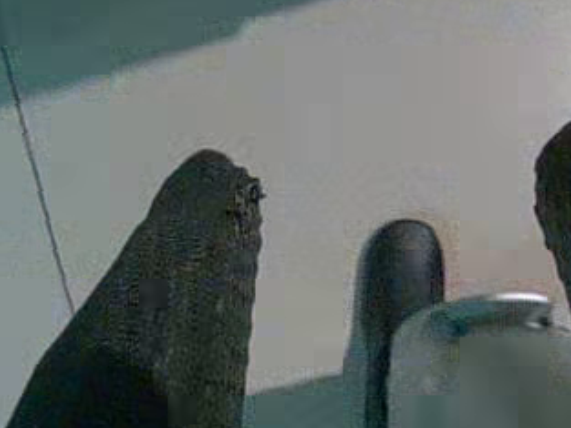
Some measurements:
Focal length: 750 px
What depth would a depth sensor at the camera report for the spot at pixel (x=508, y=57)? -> 636 millimeters, roughly.
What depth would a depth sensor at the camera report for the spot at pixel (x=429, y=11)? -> 640 millimeters, roughly.
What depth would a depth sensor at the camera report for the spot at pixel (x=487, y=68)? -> 637 millimeters, roughly.
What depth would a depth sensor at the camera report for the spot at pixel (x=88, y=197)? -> 665 millimeters, roughly.
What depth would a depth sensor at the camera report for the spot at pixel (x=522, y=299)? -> 315 millimeters, roughly.
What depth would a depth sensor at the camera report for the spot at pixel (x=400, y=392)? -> 325 millimeters, roughly.
